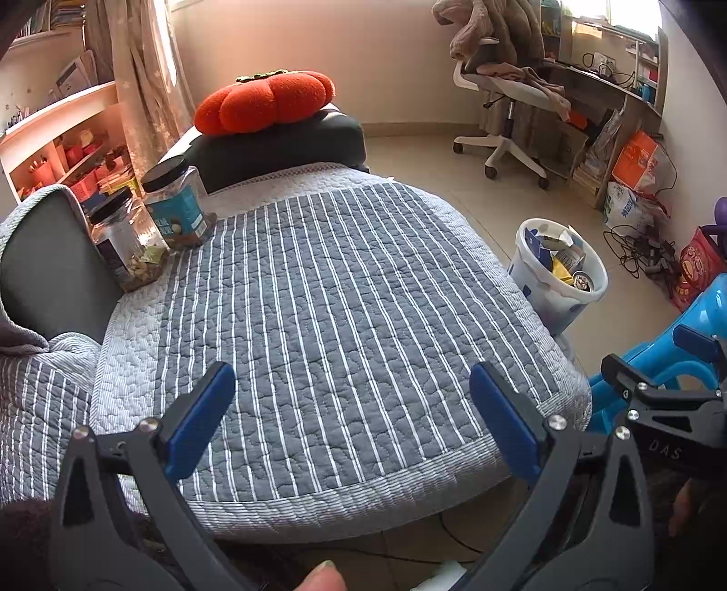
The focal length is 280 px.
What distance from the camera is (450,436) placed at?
0.239m

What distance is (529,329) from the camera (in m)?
0.308

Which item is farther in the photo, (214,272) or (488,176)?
(488,176)

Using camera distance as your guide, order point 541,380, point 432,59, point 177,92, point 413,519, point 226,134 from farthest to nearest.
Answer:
point 432,59
point 177,92
point 226,134
point 541,380
point 413,519

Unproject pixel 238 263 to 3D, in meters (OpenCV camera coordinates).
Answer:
(-0.179, -0.036, 0.421)

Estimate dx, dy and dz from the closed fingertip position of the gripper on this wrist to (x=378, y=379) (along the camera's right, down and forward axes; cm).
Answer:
(2.9, 6.5, 15.6)

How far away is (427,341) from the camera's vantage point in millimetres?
315

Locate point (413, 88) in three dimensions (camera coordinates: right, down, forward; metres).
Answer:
(0.386, -1.226, 1.392)

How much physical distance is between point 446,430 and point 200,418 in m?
0.245

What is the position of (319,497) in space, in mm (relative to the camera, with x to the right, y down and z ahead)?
(-29, 197, 205)

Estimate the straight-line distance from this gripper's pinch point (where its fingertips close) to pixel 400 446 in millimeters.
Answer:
168

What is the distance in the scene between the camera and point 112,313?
1.115 ft

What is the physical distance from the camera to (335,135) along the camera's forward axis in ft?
1.979

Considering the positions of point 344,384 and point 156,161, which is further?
point 156,161

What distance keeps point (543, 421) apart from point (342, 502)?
0.221 meters

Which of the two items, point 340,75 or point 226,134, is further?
point 340,75

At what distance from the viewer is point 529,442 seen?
0.199 ft

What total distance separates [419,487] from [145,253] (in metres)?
0.550

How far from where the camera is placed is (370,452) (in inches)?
9.19

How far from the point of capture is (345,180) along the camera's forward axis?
1.865ft

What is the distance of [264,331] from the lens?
1.103ft

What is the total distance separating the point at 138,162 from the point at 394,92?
1.473 meters

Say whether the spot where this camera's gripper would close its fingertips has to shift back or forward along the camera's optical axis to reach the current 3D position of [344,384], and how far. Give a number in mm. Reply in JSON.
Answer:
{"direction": "forward", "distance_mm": 155}

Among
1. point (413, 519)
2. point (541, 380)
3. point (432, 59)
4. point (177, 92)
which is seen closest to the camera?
point (413, 519)

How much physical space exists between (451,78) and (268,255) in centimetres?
176.1

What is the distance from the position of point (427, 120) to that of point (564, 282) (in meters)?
1.663

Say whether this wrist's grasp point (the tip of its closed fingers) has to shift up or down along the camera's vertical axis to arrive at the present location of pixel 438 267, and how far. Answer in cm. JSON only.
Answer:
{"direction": "up", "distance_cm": 6.2}
